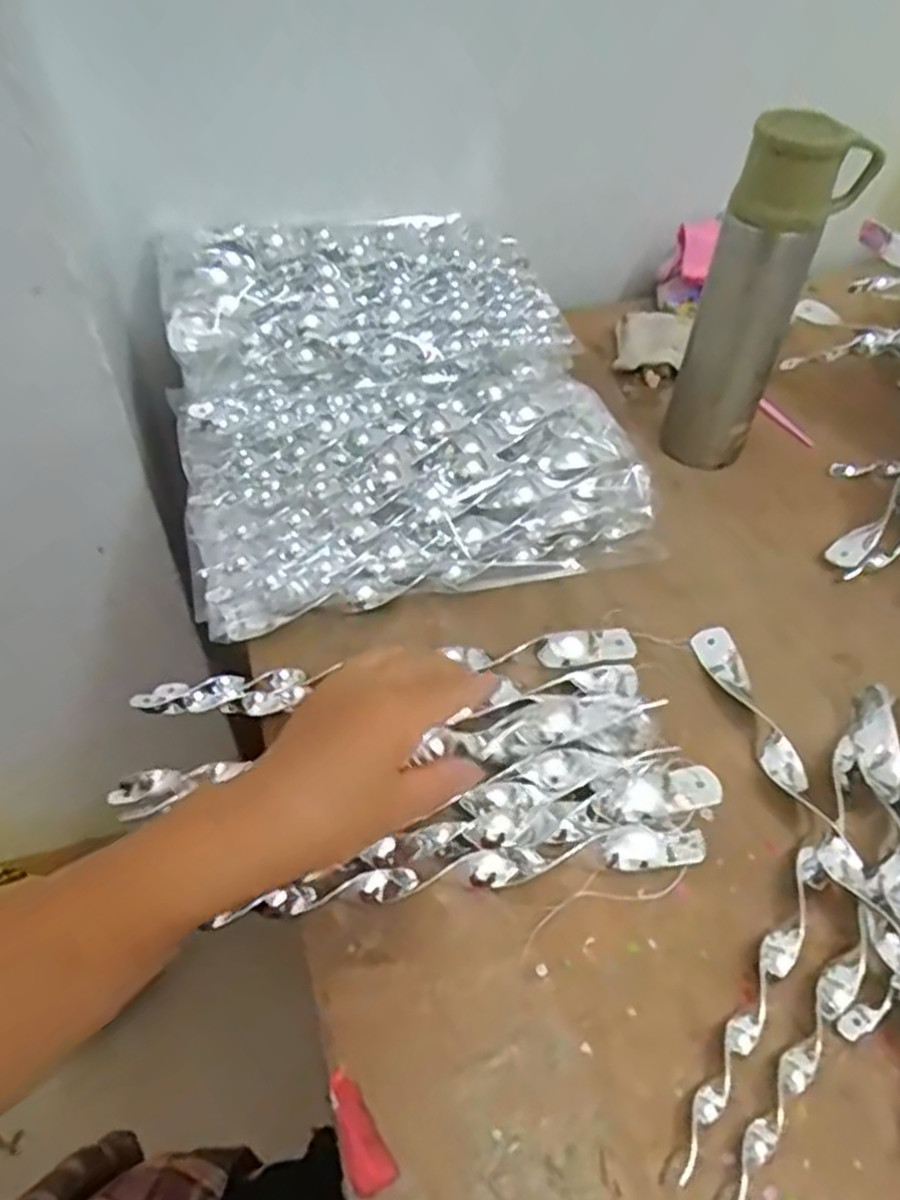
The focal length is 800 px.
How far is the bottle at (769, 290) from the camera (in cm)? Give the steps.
Endpoints: (834, 119), (665, 455)
Actual size: about 27.7 cm
Apparent size = sqrt((834 - 665)^2 + (455 - 119)^2) = 376 px
Distance = focal length * actual size / apparent size = 800 * 27.7 / 376 = 58.9 cm
